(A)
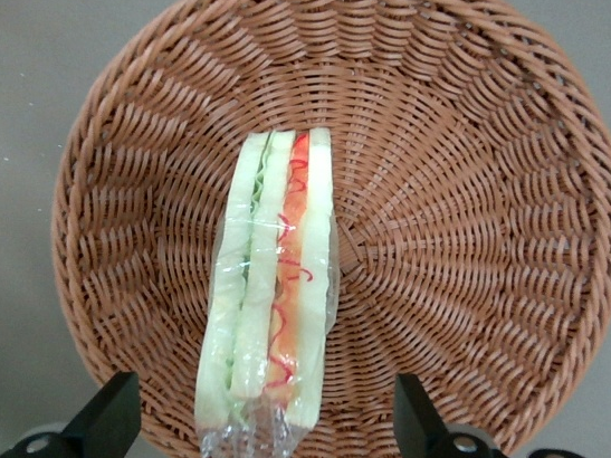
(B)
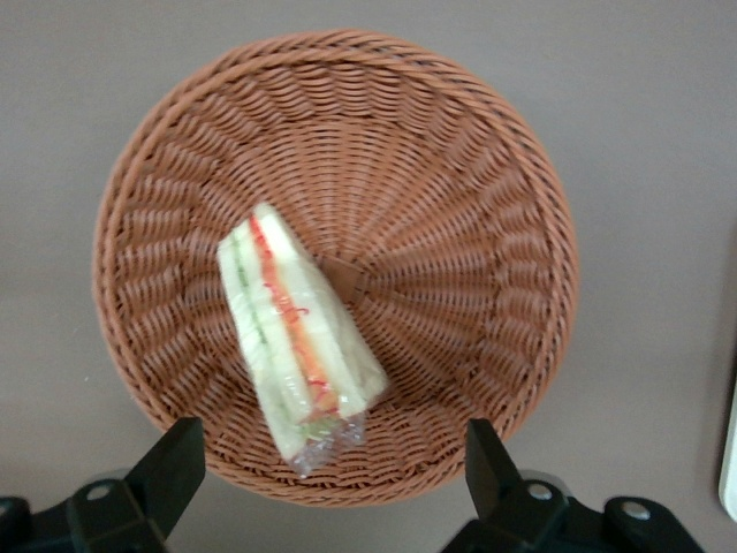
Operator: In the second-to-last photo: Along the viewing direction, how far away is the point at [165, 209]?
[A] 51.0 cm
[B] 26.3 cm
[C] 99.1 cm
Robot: B
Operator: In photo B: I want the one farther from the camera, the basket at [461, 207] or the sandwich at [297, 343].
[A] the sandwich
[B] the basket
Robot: B
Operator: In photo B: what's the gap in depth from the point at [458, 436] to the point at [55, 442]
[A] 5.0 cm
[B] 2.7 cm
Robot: A
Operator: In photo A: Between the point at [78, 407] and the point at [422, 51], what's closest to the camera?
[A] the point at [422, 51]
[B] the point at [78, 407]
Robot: A
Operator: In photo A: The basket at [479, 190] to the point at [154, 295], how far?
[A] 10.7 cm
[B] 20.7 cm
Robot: B
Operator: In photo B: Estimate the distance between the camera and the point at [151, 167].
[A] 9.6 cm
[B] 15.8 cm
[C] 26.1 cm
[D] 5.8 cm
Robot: C
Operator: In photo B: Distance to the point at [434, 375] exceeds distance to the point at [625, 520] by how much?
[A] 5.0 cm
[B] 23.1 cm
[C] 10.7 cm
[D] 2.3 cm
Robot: B
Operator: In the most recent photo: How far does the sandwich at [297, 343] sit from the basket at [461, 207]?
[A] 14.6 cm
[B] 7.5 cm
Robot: A
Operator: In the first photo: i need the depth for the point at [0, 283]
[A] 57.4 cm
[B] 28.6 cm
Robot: B
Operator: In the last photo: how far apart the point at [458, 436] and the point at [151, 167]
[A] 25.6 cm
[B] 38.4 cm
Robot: A
